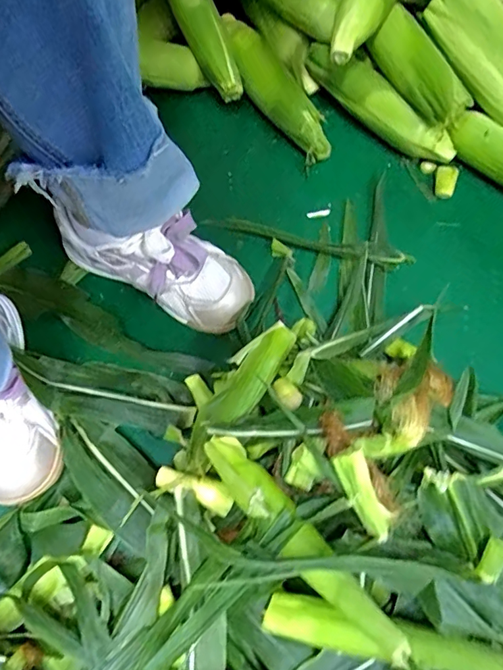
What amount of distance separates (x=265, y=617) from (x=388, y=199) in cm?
50.6

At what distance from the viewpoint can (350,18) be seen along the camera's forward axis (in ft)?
1.748

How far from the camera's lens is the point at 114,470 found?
1.552ft

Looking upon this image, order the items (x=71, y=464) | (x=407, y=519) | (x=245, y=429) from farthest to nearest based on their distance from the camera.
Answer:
(x=71, y=464) > (x=245, y=429) > (x=407, y=519)

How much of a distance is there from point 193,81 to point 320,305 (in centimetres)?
35.7

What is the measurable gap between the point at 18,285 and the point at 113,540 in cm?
31.3

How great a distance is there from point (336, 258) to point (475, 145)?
23.6cm

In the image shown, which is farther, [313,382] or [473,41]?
[473,41]

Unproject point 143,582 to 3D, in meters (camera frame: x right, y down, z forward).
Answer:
(-0.097, 0.221, 0.422)

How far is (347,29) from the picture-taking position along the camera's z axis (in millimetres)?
536

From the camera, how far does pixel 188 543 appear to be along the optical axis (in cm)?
40.9

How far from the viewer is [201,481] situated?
41.9 cm

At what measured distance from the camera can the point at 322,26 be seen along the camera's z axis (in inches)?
23.10

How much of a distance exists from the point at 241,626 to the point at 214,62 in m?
0.624

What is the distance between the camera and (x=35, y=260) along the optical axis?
57.3 centimetres

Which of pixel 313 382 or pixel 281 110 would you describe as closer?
pixel 313 382

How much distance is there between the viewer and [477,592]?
347 millimetres

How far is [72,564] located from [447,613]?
1.072 feet

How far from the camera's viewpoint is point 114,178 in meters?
0.350

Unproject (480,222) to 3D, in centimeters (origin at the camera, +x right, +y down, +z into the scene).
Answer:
(30.5, -15.0, 62.9)

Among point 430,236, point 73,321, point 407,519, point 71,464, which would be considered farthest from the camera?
point 430,236

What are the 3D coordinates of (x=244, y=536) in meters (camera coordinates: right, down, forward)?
(-0.005, 0.159, 0.375)

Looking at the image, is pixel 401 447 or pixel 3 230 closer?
pixel 401 447
